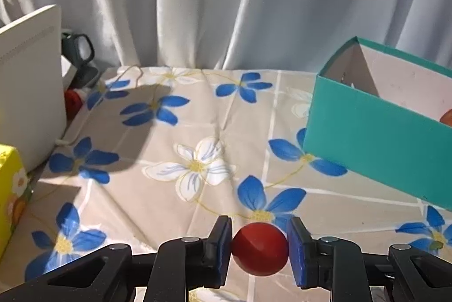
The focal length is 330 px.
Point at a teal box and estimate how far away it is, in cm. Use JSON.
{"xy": [380, 101], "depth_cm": 34.3}
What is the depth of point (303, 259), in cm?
10.2
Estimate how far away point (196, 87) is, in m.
0.541
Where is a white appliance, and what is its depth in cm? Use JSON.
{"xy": [7, 77], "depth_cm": 29.0}
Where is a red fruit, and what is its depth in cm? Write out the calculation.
Pixel: (260, 247)
Edge pixels: (259, 222), (259, 276)
Span in pixels = 276 − 222 = 54 px
Physical span ≈ 2.3 cm
Depth = focal length × physical span ÷ span in pixels = 330 × 2.3 ÷ 54 = 14.1 cm
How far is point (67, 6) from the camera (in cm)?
49.8
